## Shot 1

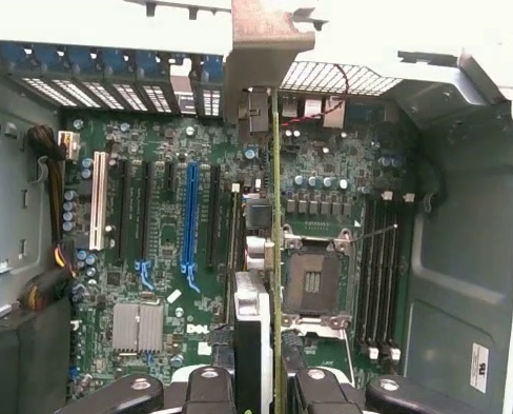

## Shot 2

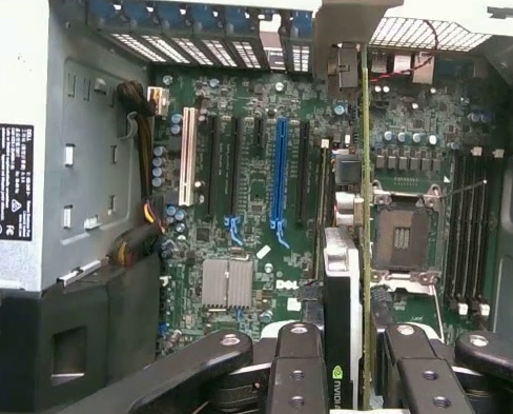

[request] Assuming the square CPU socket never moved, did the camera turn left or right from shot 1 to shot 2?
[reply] left
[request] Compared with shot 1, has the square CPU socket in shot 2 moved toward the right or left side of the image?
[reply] right
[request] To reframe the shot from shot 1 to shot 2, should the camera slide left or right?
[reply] left
